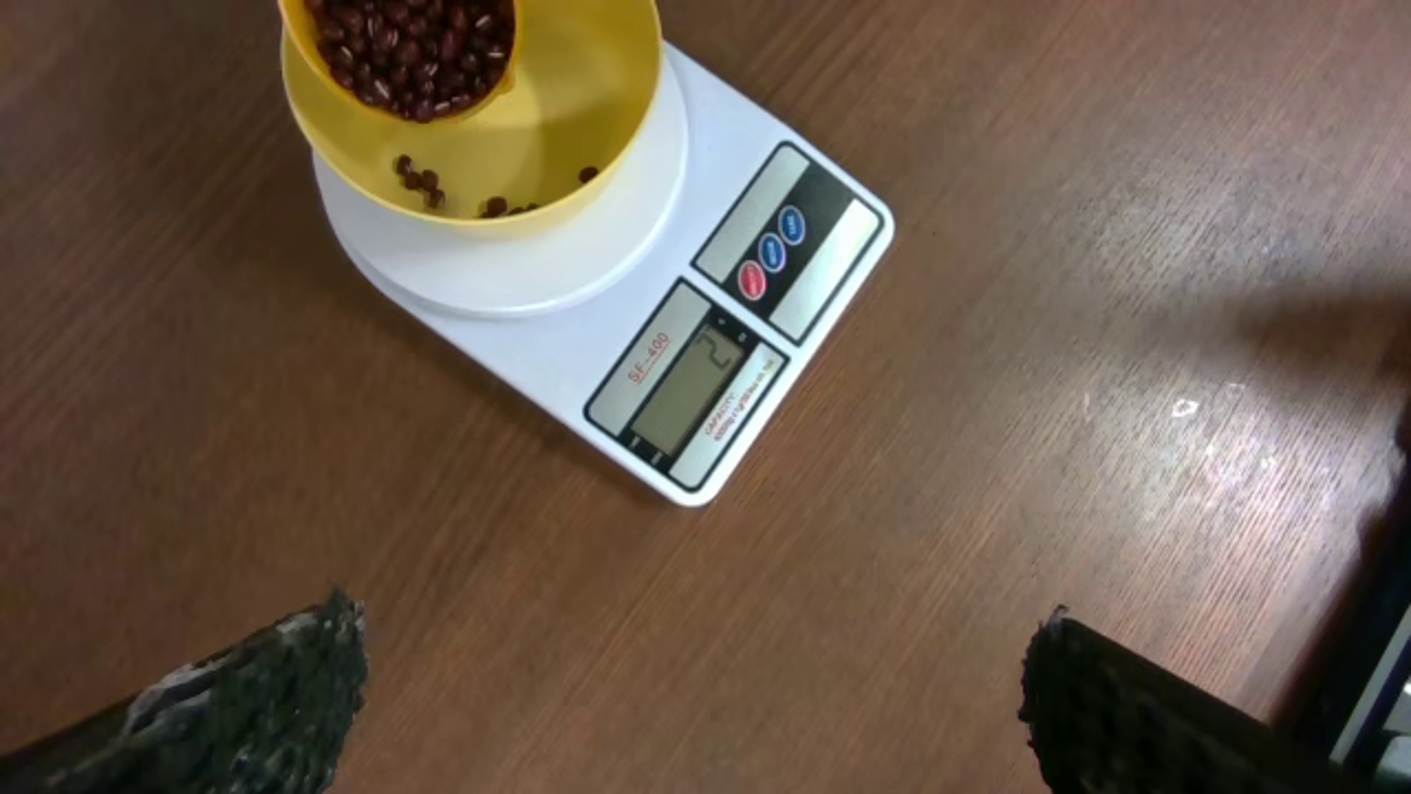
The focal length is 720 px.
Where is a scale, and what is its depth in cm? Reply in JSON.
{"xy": [649, 316], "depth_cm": 28.4}
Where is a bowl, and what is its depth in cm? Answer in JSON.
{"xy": [556, 129], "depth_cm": 26.0}
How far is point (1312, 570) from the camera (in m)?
0.312
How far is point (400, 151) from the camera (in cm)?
24.9
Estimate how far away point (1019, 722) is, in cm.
29.5
